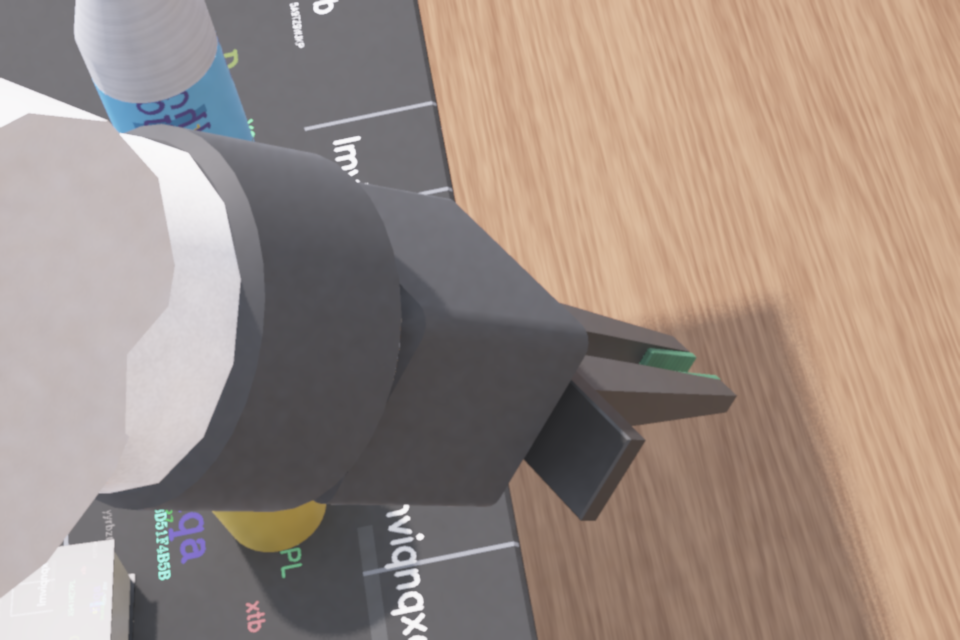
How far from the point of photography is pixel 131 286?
319mm

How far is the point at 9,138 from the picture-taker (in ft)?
0.913

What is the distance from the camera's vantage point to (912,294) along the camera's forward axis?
1.661 metres

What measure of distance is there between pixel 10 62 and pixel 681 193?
82.9cm

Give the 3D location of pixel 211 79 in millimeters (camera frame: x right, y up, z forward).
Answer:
(-122, 109, 878)

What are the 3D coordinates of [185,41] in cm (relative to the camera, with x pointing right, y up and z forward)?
(-13.0, 12.3, 85.1)

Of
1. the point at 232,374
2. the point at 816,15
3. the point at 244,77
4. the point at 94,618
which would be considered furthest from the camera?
the point at 816,15

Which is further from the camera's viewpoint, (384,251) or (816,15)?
(816,15)

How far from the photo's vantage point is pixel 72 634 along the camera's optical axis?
2.658 feet

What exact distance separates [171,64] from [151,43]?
1.5 centimetres

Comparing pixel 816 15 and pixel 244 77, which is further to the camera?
pixel 816 15

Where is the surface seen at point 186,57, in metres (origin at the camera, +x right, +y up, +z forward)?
(-0.130, 0.116, 0.856)

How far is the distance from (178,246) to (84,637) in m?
0.508

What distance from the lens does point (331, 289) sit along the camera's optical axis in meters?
0.355

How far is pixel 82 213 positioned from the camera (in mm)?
300

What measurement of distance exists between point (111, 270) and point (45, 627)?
0.534 m

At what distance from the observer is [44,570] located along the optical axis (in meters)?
0.830

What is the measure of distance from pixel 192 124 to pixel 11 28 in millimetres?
238

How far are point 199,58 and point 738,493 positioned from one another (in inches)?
32.54

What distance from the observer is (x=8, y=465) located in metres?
0.307

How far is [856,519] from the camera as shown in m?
1.545

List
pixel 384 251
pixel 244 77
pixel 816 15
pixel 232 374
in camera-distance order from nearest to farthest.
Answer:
1. pixel 232 374
2. pixel 384 251
3. pixel 244 77
4. pixel 816 15

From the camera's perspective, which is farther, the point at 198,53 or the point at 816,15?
the point at 816,15
